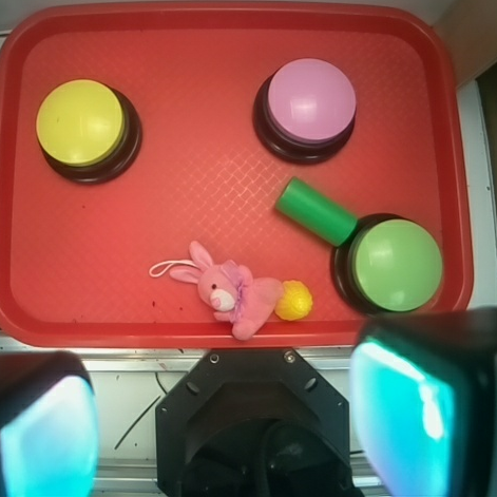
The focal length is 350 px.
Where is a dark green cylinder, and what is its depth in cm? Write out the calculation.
Position in the image: (316, 211)
Edges: (283, 191), (350, 234)
Apparent span = √((350 − 283)² + (234 − 191)²) = 80 px
Actual span ≈ 6.2 cm
Distance from the camera = focal length × actual span ÷ apparent span = 350 × 6.2 ÷ 80 = 27.1 cm
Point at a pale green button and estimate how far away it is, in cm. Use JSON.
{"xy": [397, 263], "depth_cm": 25.6}
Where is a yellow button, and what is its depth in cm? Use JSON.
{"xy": [80, 121], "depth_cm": 27.0}
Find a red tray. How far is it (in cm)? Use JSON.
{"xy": [158, 160], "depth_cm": 30.4}
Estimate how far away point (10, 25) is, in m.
0.322
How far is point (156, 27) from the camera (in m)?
0.311
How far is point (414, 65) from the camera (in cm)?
30.8
